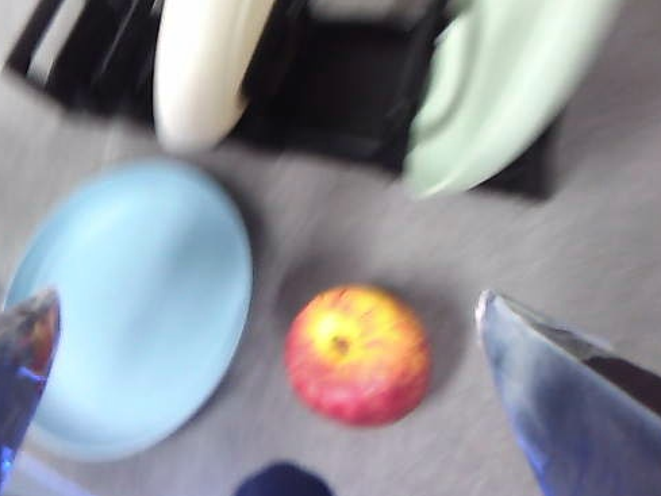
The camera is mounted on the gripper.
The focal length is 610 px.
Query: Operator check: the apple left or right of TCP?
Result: right
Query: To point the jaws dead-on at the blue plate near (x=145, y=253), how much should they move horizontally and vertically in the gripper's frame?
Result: 3.7 inches to the left and 5.2 inches down
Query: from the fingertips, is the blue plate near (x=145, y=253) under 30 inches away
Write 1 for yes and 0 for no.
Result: 1
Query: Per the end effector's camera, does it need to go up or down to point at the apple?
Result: down
